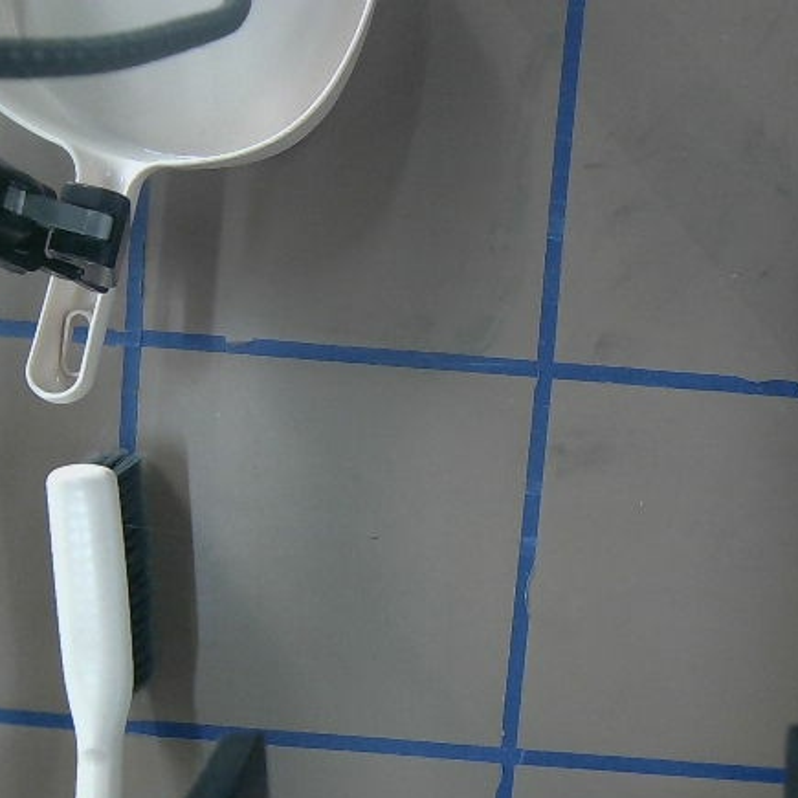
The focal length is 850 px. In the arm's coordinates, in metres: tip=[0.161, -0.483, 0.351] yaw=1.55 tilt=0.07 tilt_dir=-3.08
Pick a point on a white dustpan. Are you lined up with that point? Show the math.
White dustpan: pixel (237, 99)
Going straight down, the gripper lands at: (484, 521)
Gap right in the picture ≈ -0.139 m
Gap up in the picture ≈ 0.247 m
Picture right, in the arm's axes = (cos(yaw), sin(yaw)) = (cos(1.55), sin(1.55)) = (0.021, 1.000)
Picture up, in the arm's axes = (-sin(yaw), cos(yaw)) = (-1.000, 0.021)
Move = gap right × picture right + gap up × picture up = -0.139 × (0.021, 1.000) + 0.247 × (-1.000, 0.021) = (-0.250, -0.134) m
Target = tip + move = (0.161, -0.483) + (-0.250, -0.134) = (-0.089, -0.617) m
Length of the move = √((-0.250)² + (-0.134)²) = 0.284 m
Lined up (within 0.02 m)? 0.284 ≥ 0.02, so no
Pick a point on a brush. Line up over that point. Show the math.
Brush: pixel (94, 499)
Going straight down, the gripper lands at: (484, 521)
Gap right in the picture ≈ -0.209 m
Gap up in the picture ≈ 0.022 m
Picture right, in the arm's axes = (cos(yaw), sin(yaw)) = (cos(1.55), sin(1.55)) = (0.021, 1.000)
Picture up, in the arm's axes = (-sin(yaw), cos(yaw)) = (-1.000, 0.021)
Move = gap right × picture right + gap up × picture up = -0.209 × (0.021, 1.000) + 0.022 × (-1.000, 0.021) = (-0.026, -0.209) m
Target = tip + move = (0.161, -0.483) + (-0.026, -0.209) = (0.135, -0.692) m
Length of the move = √((-0.026)² + (-0.209)²) = 0.211 m
Lined up before moving (within 0.02 m)? 0.211 ≥ 0.02, so no
